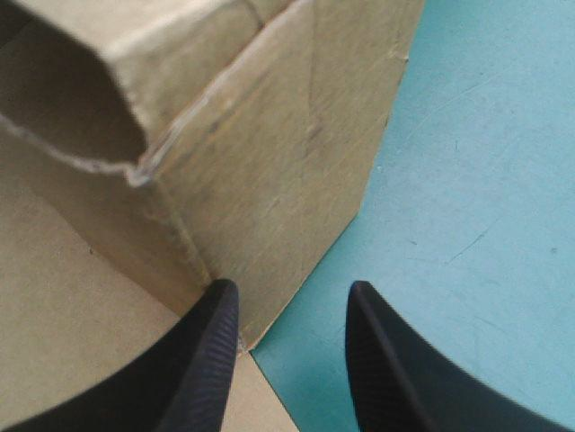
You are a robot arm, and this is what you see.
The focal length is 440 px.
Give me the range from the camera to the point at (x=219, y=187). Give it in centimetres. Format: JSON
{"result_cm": 9.7}
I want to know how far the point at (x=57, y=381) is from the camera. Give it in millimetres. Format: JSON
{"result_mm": 237}
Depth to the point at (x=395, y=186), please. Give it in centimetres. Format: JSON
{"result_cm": 26.1}
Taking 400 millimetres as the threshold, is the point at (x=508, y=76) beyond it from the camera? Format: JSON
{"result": false}
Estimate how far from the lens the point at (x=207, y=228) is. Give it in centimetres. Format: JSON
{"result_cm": 10.4}
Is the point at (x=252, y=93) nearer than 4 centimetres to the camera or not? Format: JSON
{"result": false}
